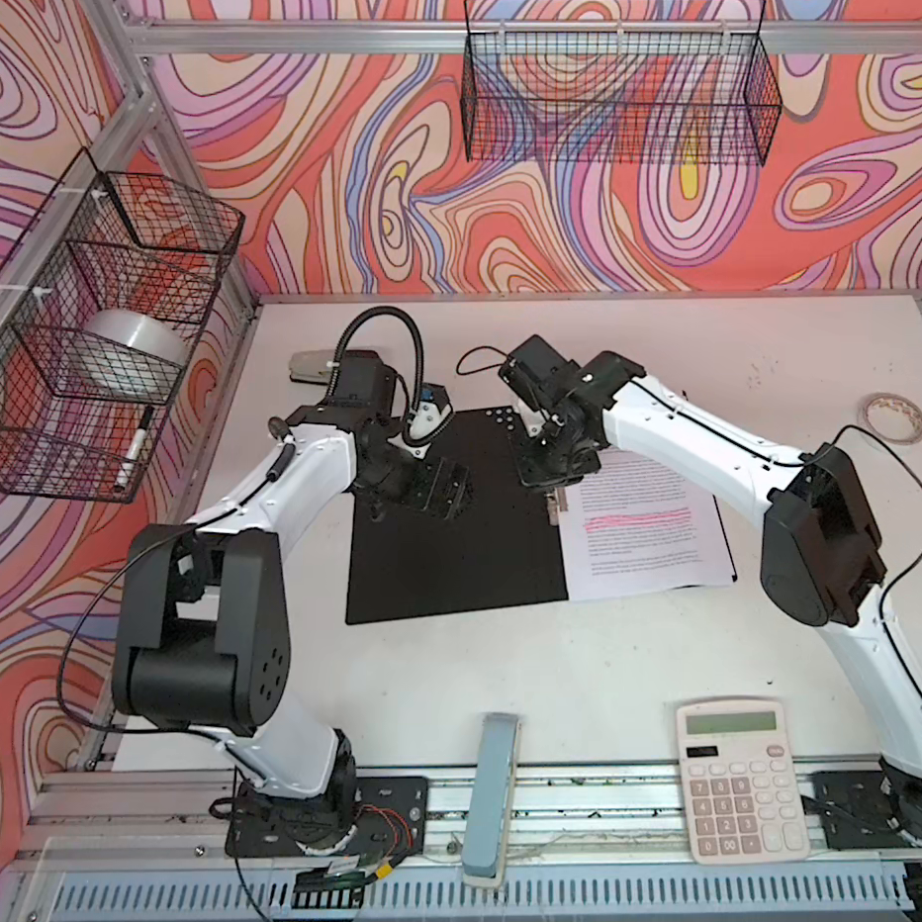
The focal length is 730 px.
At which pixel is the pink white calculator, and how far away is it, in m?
(745, 802), 0.737 m
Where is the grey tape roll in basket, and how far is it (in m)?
(166, 344), 0.750 m
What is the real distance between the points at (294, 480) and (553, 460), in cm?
31.4
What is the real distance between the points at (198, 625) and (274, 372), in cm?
69.8
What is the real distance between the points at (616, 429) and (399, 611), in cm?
41.5
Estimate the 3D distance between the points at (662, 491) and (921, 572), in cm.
43.5
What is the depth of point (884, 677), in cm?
61.6
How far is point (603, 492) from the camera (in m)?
0.994
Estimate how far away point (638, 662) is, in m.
0.855
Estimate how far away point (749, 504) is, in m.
0.591
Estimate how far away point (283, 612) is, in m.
0.498
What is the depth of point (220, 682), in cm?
45.3
